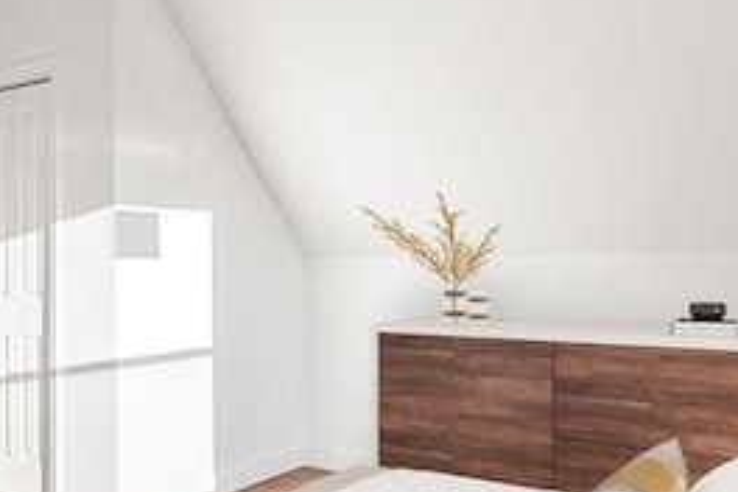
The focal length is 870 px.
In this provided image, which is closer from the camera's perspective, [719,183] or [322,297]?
[719,183]

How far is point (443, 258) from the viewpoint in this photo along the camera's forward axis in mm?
4455

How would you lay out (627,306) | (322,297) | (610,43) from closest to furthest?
1. (610,43)
2. (627,306)
3. (322,297)

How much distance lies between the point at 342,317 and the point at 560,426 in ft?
5.03

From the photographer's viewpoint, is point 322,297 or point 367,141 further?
point 322,297

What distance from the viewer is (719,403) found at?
3509 mm

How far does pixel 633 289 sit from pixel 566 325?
0.34m

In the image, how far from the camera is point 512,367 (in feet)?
12.8

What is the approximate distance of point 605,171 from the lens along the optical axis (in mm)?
3925

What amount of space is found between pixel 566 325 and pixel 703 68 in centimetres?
130

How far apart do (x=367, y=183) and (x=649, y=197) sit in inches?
51.1

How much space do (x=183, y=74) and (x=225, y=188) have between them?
0.62m

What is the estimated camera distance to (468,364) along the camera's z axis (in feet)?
13.1

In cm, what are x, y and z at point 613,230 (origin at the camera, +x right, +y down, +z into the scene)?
(107, -6, 414)

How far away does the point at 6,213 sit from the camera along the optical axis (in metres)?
4.08

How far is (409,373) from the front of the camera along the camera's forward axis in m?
4.13

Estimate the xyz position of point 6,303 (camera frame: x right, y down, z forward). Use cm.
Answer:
(-178, 28, 404)

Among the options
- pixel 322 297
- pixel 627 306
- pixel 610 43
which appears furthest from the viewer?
pixel 322 297

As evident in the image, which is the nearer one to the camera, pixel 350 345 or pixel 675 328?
pixel 675 328

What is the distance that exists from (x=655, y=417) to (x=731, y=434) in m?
0.26

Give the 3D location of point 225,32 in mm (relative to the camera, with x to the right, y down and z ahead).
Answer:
(-684, -994, 4037)

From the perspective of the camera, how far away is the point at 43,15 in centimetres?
395

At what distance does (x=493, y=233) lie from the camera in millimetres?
4378
